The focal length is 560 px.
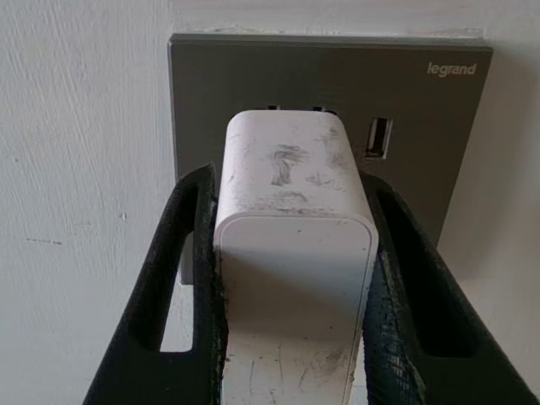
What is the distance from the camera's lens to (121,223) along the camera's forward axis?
0.635 feet

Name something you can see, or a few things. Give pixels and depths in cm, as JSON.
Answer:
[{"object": "wall socket", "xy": [425, 118], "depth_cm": 16.4}, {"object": "adapter", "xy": [294, 271], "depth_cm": 10.2}]

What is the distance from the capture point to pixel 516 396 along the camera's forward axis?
0.238 ft

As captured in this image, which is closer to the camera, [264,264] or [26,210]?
[264,264]

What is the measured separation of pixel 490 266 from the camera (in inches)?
8.06

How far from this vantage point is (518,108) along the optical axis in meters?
0.172

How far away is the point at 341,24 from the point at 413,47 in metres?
0.021

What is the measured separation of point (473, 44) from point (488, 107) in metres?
0.023

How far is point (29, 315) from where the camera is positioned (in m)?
0.218

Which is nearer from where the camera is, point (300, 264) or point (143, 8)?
point (300, 264)

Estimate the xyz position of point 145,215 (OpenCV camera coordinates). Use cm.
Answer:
(-4.4, 0.5, 19.2)

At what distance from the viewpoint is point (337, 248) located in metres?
0.099

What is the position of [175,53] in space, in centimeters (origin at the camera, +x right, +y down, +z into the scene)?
(-2.6, -4.1, 15.3)

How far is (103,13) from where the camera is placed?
0.505ft

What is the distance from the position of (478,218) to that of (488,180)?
0.049 ft

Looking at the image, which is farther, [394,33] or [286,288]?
[394,33]

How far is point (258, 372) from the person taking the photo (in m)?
0.115
